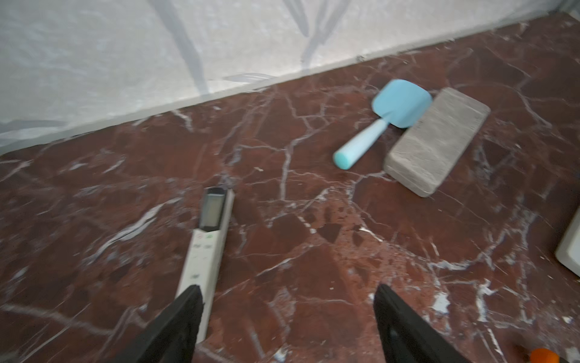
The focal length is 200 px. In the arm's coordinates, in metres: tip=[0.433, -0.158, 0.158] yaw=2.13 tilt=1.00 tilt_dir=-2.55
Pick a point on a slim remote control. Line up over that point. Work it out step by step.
Slim remote control: at (210, 245)
Where the gripper would land: (293, 305)
Error right in the image ≈ -0.091 m
Error up in the image ≈ 0.055 m
Image right, in the arm's axes = (cos(yaw), sin(yaw)) = (cos(2.13), sin(2.13)) = (-0.531, 0.848)
Image up, in the arm's axes = (-sin(yaw), cos(yaw)) = (-0.848, -0.531)
Move = error right × image right + error up × image up = -0.091 × (-0.531, 0.848) + 0.055 × (-0.848, -0.531) = (0.002, -0.106) m
New position = tip + move = (0.433, -0.158) + (0.002, -0.106) = (0.435, -0.264) m
Distance to move = √(0.002² + (-0.106)²) = 0.106 m
Already lined up (within 0.02 m)? 0.106 ≥ 0.02, so no
